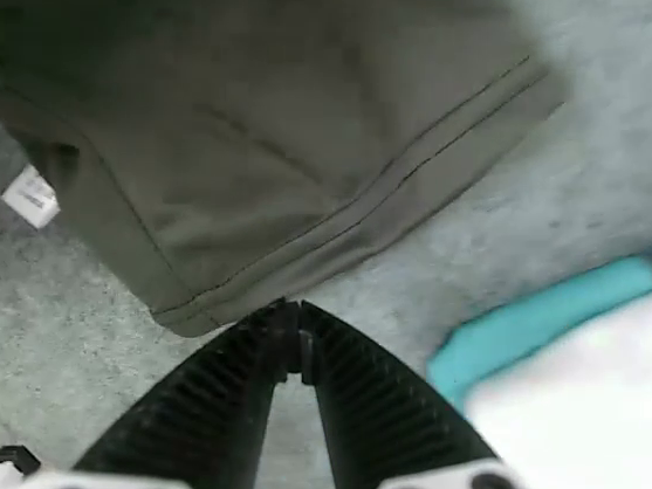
**Question:** Depth reading at the spot at (628, 206) (meters)?
**Answer:** 0.207 m.

**Question:** I'm checking: the olive shirt at (261, 111) further than 0.09 m from the camera? Return a boolean.
**Answer:** True

**Question:** Check: the spot at (265, 378) nearer than 0.2 m to camera? Return a boolean.
**Answer:** True

**Question:** how far between the olive shirt at (261, 111) and the spot at (357, 26)
In meters, please.
**Answer:** 0.043 m.

**Question:** Find the real distance, not the image one, between the spot at (336, 215) and the spot at (628, 206). In meters, please.
**Answer:** 0.115 m.

